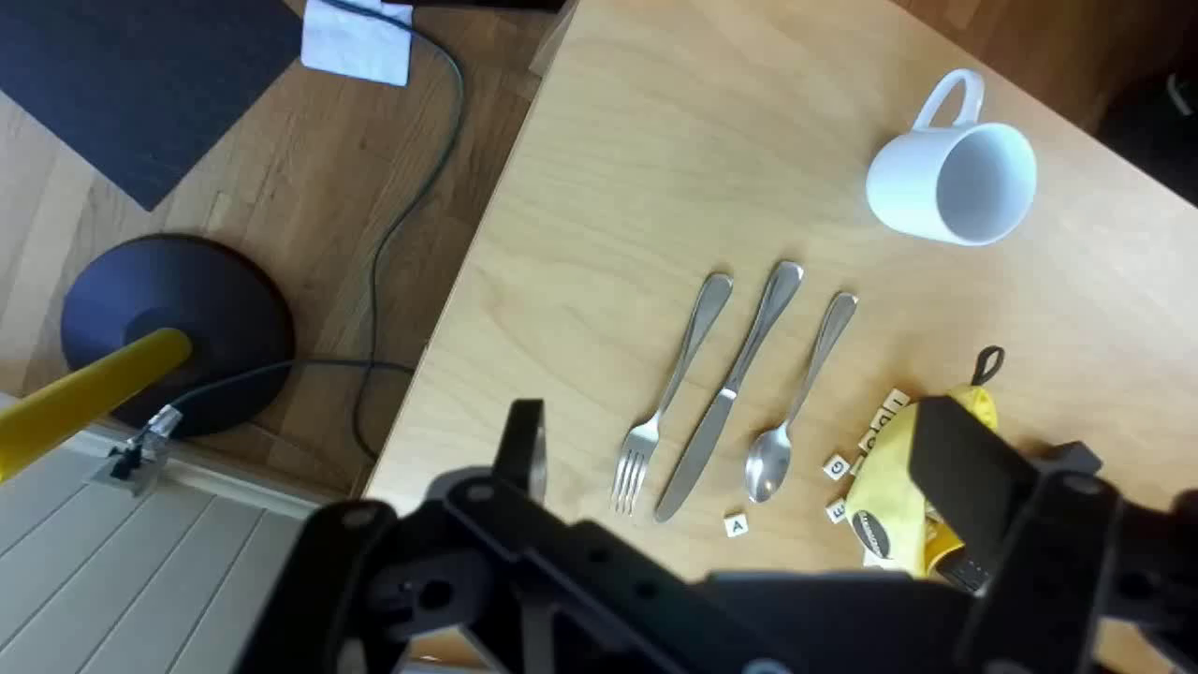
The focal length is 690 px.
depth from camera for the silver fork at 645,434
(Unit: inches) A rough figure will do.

23 in

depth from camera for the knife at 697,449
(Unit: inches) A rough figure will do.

23 in

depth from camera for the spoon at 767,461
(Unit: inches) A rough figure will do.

23 in

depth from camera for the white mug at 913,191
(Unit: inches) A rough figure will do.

20 in

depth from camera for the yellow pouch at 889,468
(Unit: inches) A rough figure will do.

24 in

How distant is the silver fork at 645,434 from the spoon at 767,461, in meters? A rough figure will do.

0.11 m

